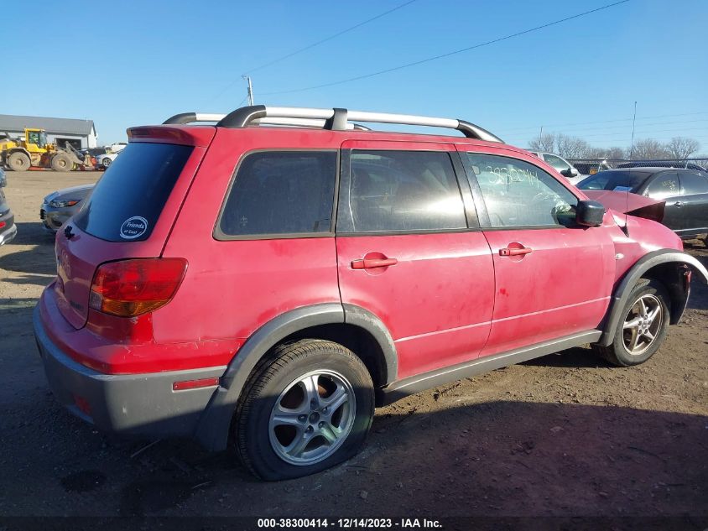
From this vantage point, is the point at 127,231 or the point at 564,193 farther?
the point at 564,193

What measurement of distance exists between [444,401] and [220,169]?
7.56 feet

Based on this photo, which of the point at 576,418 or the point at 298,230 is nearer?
the point at 298,230

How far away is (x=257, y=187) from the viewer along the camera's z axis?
2730mm

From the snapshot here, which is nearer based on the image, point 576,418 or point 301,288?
point 301,288

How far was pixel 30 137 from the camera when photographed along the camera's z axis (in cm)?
3430

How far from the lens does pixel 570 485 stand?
2.91 m

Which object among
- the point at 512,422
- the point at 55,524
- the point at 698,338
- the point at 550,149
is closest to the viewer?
the point at 55,524

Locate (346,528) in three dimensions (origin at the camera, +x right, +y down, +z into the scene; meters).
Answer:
(-0.03, 1.25, 2.54)

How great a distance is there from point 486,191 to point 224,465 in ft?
7.67

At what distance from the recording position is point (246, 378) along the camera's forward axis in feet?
8.51

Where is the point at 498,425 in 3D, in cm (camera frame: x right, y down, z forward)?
(95, 105, 351)

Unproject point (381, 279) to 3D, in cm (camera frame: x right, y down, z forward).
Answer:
(15, 8, 292)

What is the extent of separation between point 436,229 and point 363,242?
55 cm

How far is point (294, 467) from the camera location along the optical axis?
9.41 feet

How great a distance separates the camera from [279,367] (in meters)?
2.68

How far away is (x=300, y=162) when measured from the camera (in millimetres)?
2875

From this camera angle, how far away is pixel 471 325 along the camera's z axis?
11.0 feet

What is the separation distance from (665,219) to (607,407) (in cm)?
693

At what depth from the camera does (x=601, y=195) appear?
5.90 meters

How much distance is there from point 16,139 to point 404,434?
41.1m

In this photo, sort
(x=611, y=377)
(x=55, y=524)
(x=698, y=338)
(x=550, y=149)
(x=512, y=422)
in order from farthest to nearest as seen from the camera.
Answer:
(x=550, y=149) > (x=698, y=338) > (x=611, y=377) > (x=512, y=422) > (x=55, y=524)

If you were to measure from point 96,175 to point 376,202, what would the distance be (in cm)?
3310
